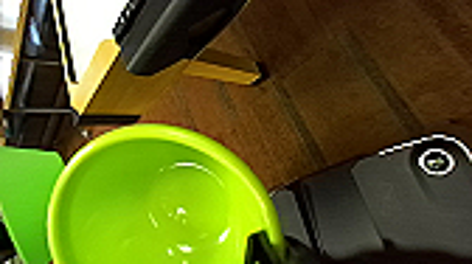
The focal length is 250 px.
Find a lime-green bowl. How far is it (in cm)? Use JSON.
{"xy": [161, 200], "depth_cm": 17.5}
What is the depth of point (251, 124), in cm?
123.6
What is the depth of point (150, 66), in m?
0.370
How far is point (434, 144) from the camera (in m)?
0.512
